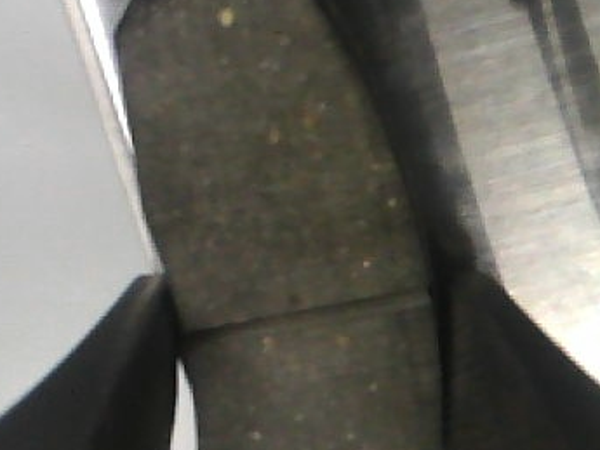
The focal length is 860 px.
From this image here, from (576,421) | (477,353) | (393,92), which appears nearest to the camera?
(576,421)

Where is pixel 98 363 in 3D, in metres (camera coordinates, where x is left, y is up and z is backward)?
(0.021, -0.014, -0.093)

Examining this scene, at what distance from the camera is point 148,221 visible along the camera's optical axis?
0.11m

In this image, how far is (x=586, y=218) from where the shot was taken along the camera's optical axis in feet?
0.44

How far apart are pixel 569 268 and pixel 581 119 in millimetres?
24

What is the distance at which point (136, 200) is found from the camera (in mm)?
120

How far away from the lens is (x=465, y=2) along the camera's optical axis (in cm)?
12.1

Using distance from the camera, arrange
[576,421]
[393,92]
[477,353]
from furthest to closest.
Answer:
[393,92], [477,353], [576,421]

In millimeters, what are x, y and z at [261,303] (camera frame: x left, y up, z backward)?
(5, -10, -113)

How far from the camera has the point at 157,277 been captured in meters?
0.12

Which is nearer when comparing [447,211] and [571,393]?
[571,393]

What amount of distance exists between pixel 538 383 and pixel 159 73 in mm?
58

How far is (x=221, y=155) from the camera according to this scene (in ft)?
0.36

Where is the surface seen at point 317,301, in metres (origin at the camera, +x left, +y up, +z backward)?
(-0.002, -0.010, -0.112)

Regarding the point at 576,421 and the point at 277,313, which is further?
the point at 277,313

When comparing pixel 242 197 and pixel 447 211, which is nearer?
pixel 242 197

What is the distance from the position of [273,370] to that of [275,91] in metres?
0.04

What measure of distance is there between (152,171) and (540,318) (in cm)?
6.7

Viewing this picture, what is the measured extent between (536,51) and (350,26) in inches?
1.10

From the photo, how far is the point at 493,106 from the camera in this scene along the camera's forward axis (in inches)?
4.98

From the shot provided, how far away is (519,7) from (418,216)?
34 millimetres

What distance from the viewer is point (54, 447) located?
0.08 metres

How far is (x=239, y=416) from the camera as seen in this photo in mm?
117
